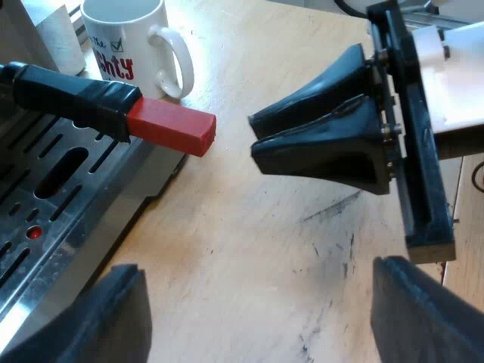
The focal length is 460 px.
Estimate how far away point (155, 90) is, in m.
0.493
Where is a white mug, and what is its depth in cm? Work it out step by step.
Pixel: (133, 41)
Edge pixels: (93, 49), (187, 49)
Span in the image = 187 - 93 = 94 px
True span ≈ 9.7 cm
Depth = focal length · true span / span in the image = 460 · 9.7 / 94 = 47.5 cm
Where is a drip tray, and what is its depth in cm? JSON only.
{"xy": [74, 184], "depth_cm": 34.9}
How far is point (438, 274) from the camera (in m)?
0.358
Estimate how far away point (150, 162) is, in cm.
37.9
